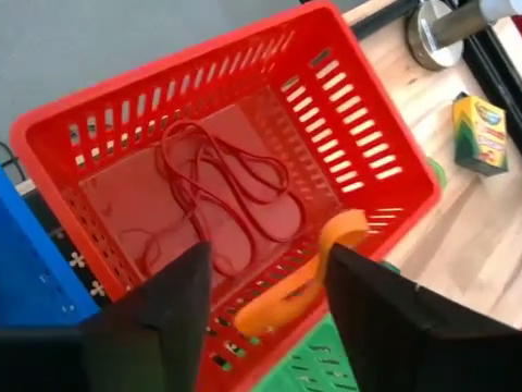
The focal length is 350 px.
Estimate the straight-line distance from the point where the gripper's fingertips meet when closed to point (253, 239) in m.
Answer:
0.077

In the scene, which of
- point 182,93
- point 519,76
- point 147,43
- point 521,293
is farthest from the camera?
point 147,43

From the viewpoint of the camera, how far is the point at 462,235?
482 millimetres

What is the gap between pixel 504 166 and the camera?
0.505m

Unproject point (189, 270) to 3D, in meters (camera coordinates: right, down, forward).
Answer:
(-0.017, 0.018, 0.083)

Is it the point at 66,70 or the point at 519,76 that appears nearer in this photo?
the point at 519,76

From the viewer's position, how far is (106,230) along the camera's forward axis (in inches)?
6.09

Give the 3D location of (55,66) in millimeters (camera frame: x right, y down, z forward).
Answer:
(-646, -408, 1060)

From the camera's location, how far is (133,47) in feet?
3.894

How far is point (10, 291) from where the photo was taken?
5.30 inches

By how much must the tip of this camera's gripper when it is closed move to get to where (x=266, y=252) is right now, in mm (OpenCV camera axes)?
(0, 10, 80)

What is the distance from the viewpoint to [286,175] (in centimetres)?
20.3

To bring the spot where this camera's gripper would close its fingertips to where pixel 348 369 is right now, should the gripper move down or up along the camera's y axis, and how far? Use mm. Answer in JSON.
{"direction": "down", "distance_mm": 50}

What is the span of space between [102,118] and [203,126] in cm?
6.7

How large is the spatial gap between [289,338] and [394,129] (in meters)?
0.113

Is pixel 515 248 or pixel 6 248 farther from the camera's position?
pixel 515 248

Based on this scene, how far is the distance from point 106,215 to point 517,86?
25.96 inches

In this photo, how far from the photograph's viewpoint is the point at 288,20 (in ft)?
0.518

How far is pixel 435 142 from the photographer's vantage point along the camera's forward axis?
49.4 cm

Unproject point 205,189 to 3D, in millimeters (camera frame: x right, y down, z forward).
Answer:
(-29, -3, 178)

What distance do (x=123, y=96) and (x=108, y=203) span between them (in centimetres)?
5.8

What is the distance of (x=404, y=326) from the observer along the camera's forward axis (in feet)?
0.213

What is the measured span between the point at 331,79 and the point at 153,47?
120.6cm

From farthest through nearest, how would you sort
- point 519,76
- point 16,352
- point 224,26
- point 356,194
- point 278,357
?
1. point 224,26
2. point 519,76
3. point 356,194
4. point 278,357
5. point 16,352

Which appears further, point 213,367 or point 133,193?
point 133,193

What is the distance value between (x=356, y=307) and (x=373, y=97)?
125mm

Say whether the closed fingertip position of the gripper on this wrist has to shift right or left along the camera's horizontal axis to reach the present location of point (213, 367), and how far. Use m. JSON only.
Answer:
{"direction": "left", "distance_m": 0.020}
